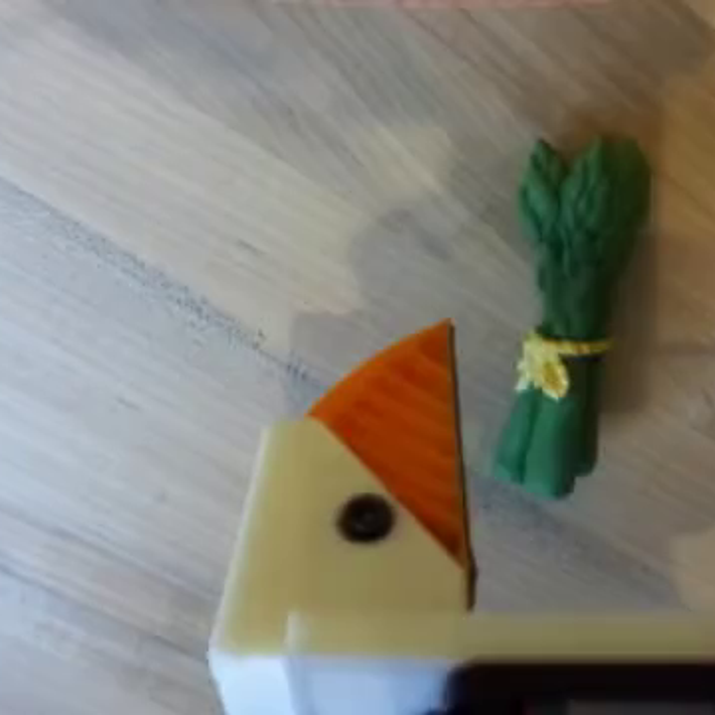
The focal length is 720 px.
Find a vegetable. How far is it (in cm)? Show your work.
Location: (569, 308)
Opposite edges: (556, 498), (588, 148)
Span in pixels = sqrt((588 - 556)^2 + (498 - 148)^2) = 351 px
True span ≈ 9.5 cm
Distance = focal length * true span / span in pixels = 720 * 9.5 / 351 = 19.5 cm
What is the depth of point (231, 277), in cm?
21.1
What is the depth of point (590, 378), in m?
0.199
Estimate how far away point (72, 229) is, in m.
0.207
